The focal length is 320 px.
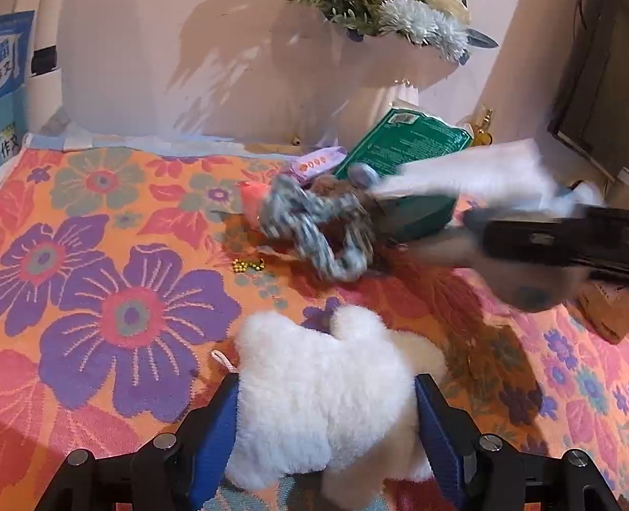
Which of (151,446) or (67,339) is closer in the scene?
(151,446)

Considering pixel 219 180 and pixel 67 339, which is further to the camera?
pixel 219 180

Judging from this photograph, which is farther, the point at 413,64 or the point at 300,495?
the point at 413,64

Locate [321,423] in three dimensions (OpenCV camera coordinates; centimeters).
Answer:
(0.2, 5.6, 9.7)

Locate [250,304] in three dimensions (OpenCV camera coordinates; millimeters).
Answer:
(-36, 27, 173)

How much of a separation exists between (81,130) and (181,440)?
1.233ft

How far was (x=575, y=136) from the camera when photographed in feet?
1.282

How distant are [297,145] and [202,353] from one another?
0.332m

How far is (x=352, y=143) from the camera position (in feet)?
1.113

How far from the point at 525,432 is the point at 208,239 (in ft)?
0.785

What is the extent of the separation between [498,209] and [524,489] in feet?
0.430

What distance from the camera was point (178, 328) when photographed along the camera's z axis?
14.8cm

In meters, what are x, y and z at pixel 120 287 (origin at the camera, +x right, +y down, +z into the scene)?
(-0.112, 0.015, 0.159)

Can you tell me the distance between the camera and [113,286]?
0.157 meters

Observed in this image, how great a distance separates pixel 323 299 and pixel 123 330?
0.116 meters

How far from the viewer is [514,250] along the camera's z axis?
0.131 meters

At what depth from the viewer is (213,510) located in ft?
0.283

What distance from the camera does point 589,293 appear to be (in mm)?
257

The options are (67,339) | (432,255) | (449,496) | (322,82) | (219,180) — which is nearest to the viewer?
(449,496)

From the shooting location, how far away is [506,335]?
20.2 centimetres

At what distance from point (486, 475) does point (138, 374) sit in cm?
14.2

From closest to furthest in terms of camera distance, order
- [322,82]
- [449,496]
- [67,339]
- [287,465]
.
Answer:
[449,496] → [287,465] → [67,339] → [322,82]

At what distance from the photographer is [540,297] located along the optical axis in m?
0.138
